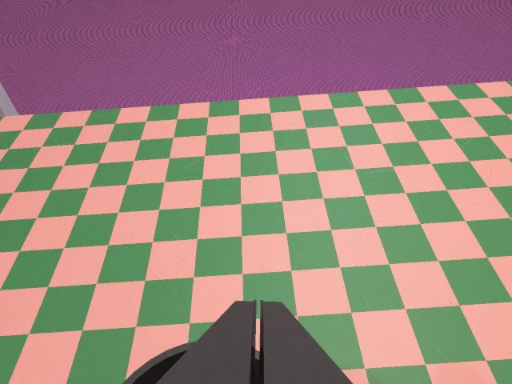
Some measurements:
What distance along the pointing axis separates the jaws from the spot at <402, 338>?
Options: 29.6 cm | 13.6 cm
13.6 cm
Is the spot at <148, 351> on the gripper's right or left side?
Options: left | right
left
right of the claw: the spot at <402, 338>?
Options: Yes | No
Yes
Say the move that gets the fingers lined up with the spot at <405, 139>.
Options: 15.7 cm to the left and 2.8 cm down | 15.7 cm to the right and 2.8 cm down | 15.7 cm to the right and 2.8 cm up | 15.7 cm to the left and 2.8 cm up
15.7 cm to the right and 2.8 cm up
